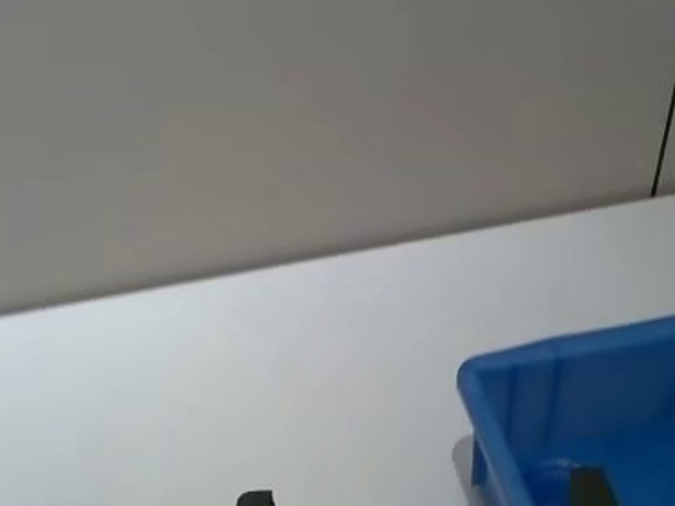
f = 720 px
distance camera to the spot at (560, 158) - 54.0 cm.
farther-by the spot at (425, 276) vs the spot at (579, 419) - 13.9 cm.
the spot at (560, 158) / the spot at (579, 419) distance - 24.0 cm.
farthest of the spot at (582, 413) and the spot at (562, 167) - The spot at (562, 167).
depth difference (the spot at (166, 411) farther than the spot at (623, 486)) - 6.7 cm.
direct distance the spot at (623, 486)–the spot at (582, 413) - 4.1 cm.
